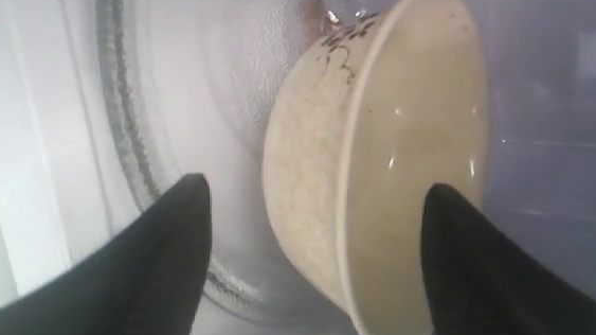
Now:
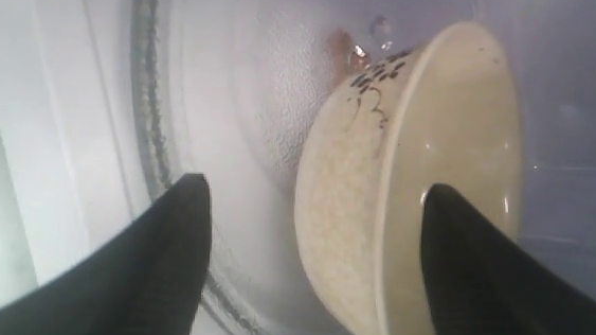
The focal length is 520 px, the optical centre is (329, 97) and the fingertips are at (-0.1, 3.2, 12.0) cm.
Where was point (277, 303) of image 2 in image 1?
[242, 257]
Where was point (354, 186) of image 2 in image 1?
[319, 139]
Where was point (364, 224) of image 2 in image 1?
[328, 176]
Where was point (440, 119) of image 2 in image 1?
[412, 84]
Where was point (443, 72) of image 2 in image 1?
[412, 35]
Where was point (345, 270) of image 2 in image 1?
[310, 222]
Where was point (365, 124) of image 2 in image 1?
[333, 80]
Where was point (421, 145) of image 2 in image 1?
[391, 111]
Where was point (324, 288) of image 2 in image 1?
[289, 240]
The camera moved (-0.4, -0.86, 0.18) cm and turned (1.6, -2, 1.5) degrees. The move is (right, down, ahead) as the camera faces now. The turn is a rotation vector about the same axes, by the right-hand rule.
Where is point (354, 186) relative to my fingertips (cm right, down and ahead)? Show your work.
Match in image 1: (319, 139)
Lens distortion: small
Without the rotation = (319, 139) rotated by (-1.6, 2, -1.5) degrees = (338, 154)
Parallax in y = 154 - 186 = -32 px
Pixels from centre = 154 - 97 = 57 px
Depth = (focal length * move down - pixels from centre * move ahead) / parallax = (520 * (-0.86) - 57 * 0.18) / (-32) = (-447.2 - 10.26) / (-32) = -457.46 / (-32) = 14.3 cm
Right of the camera = (x - centre x) * depth / focal length = (354 - 329) * 14.3 / 520 = 0.7 cm
Down from the camera = (y - centre y) * depth / focal length = (186 - 97) * 14.3 / 520 = 2.4 cm
From the fingertips = (right, down, depth) - fingertips = (0.7, 2.4, 14.3) - (-0.1, 3.2, 12.0) = (0.8, -0.8, 2.3) cm
Would the fingertips close on that exact spot? no
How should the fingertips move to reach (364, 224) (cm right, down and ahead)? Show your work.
Match in image 1: (328, 176)
Lens distortion: small
Without the rotation = (328, 176) rotated by (-1.6, 2, -1.5) degrees = (348, 191)
Parallax in y = 191 - 224 = -33 px
Pixels from centre = 191 - 97 = 94 px
Depth = (focal length * move down - pixels from centre * move ahead) / parallax = (520 * (-0.86) - 94 * 0.18) / (-33) = (-447.2 - 16.92) / (-33) = -464.12 / (-33) = 14.1 cm
Right of the camera = (x - centre x) * depth / focal length = (364 - 329) * 14.1 / 520 = 0.9 cm
Down from the camera = (y - centre y) * depth / focal length = (224 - 97) * 14.1 / 520 = 3.4 cm
From the fingertips = (right, down, depth) - fingertips = (0.9, 3.4, 14.1) - (-0.1, 3.2, 12.0) = (1.0, 0.2, 2.1) cm
Would the fingertips close on that exact spot? no
